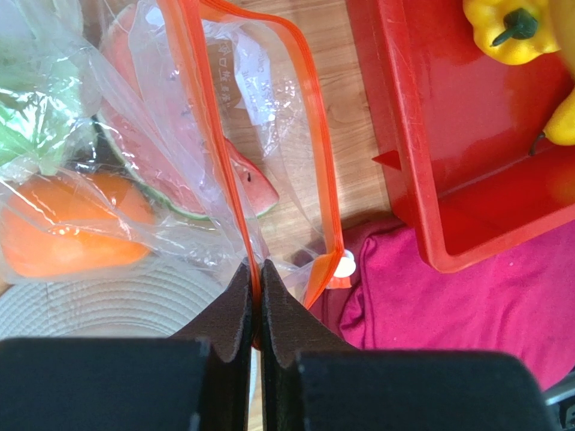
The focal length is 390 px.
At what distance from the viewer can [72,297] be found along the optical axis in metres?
0.272

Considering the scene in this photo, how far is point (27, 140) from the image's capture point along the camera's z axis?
0.188 meters

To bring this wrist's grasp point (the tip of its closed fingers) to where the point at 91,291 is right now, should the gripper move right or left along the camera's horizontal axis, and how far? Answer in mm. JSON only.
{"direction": "left", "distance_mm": 133}

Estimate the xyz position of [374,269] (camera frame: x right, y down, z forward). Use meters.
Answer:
(0.069, 0.044, 0.318)

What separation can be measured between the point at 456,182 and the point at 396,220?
64mm

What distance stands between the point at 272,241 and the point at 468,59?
0.205 m

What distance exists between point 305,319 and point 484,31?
0.873 ft

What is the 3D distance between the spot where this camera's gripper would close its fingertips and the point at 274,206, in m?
0.153

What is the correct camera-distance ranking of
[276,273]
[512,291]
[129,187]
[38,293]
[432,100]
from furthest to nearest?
1. [512,291]
2. [432,100]
3. [38,293]
4. [129,187]
5. [276,273]

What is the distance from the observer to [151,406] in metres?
0.029

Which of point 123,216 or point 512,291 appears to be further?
point 512,291

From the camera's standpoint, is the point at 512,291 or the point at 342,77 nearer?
the point at 342,77

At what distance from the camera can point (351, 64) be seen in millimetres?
287

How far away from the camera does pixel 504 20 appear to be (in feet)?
0.853

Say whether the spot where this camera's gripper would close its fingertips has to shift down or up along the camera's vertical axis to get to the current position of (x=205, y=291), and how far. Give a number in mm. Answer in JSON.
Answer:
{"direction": "down", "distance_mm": 39}

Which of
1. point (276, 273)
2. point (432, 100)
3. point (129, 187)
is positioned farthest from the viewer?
point (432, 100)

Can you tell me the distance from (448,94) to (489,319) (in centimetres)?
21.3

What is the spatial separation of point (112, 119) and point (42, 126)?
0.035m

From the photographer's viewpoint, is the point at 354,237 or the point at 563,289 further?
the point at 563,289

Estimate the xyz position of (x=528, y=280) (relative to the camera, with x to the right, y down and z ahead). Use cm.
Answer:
(22.0, 6.0, 36.9)

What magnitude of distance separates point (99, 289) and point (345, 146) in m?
0.215

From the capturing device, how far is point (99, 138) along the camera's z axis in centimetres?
20.9

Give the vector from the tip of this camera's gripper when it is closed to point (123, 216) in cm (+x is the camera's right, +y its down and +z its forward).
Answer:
(-8.4, -2.0, 7.1)

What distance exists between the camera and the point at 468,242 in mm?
274

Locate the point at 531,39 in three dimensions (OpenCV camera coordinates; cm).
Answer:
(15.4, -11.2, 25.7)

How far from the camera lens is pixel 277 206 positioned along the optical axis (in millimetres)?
299

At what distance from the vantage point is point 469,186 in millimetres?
334
